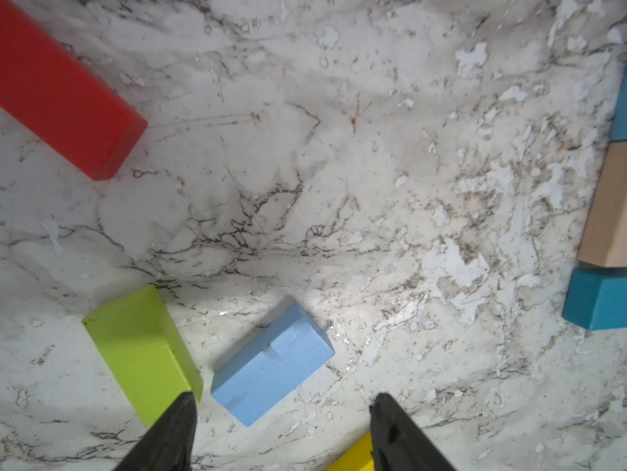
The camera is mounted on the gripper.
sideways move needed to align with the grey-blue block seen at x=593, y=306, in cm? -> right by 17.2 cm
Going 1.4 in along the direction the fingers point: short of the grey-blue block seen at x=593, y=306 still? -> yep
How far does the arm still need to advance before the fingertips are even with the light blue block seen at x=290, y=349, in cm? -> around 3.8 cm
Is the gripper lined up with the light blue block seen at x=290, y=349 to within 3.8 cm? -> yep
